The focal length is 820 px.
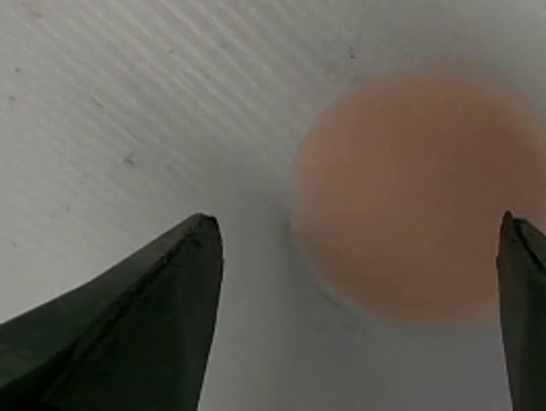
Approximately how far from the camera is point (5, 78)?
19.9cm

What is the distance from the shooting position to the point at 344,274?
0.193 meters

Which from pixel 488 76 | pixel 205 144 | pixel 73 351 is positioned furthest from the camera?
pixel 205 144

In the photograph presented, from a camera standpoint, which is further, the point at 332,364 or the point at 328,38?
the point at 332,364

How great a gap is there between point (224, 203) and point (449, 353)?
0.212 feet

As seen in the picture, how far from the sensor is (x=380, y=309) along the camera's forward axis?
0.639 feet

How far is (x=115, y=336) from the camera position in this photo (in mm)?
97

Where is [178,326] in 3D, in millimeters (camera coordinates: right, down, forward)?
(-13, 17, 123)

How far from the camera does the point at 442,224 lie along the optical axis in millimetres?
181

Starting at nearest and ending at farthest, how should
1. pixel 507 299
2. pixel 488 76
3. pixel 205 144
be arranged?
1. pixel 507 299
2. pixel 488 76
3. pixel 205 144

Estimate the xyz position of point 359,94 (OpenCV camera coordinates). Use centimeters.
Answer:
(1.9, -2.4, 17.9)

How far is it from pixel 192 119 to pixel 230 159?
0.012 meters

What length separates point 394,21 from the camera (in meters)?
0.174

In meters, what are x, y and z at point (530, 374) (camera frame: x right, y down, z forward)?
(0.037, 0.024, 0.115)

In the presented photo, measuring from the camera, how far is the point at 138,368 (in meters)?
0.106

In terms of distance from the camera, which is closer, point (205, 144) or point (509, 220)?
point (509, 220)

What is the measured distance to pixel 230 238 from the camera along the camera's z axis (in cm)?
19.9

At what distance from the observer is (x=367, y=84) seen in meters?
0.179

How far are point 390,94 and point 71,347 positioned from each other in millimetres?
105

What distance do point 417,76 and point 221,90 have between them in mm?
45

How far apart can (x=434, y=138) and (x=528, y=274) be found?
0.066 m

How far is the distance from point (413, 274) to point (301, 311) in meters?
0.031

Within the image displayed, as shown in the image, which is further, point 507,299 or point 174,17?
point 174,17
